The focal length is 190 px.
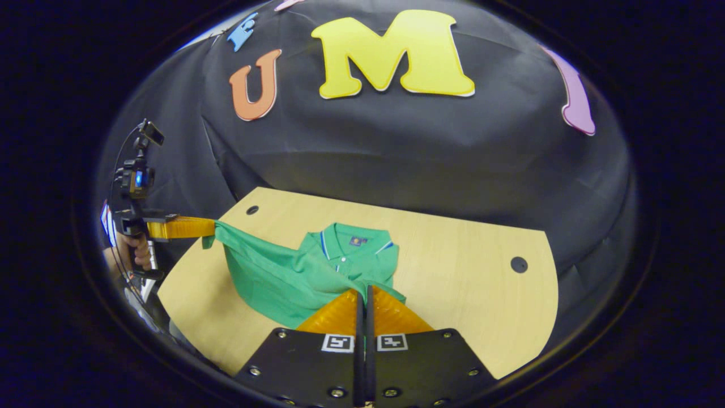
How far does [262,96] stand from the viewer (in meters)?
0.413

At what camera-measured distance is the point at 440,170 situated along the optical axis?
393 millimetres

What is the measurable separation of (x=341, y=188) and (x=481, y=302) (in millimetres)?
514

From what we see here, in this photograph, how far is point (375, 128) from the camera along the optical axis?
15.13 inches

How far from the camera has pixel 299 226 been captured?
511mm

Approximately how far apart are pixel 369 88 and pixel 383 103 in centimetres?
5.3

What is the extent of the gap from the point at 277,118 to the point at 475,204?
64.7cm

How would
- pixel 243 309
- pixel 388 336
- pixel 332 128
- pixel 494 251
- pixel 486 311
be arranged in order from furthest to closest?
1. pixel 332 128
2. pixel 494 251
3. pixel 243 309
4. pixel 486 311
5. pixel 388 336

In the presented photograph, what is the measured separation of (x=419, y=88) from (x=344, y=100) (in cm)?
18.2

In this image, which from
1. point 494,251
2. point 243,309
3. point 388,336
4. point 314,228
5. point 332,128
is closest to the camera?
point 388,336

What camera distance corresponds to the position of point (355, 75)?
1.004ft

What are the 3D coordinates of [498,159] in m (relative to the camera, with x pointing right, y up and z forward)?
(0.298, 0.123, 0.304)

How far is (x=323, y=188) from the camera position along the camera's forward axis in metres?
0.592

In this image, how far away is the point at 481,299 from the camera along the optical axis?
0.861 feet

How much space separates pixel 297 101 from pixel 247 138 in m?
0.307

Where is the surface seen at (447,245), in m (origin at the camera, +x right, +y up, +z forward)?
(0.204, -0.102, 0.399)

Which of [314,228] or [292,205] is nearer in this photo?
[314,228]

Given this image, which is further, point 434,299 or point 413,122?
point 413,122

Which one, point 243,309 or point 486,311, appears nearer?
point 486,311

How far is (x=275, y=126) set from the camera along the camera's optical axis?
476 mm

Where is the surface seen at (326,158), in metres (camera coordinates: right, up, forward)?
(-0.108, 0.164, 0.499)

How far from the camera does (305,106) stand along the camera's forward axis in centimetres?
40.5

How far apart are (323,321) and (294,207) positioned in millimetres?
557
